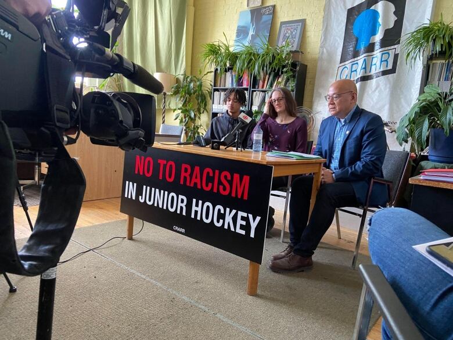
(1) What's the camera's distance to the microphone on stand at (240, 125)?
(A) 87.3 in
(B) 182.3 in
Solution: A
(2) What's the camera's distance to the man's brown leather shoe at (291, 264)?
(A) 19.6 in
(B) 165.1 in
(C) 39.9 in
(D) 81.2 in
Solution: D
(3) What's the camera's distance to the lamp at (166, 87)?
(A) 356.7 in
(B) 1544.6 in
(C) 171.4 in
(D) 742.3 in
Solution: C
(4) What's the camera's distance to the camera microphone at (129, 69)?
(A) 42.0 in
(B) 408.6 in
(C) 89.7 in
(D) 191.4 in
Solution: A
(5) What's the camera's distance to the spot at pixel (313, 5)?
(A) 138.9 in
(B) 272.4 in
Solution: A
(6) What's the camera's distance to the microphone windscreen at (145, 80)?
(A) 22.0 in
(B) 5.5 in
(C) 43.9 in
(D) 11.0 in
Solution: C
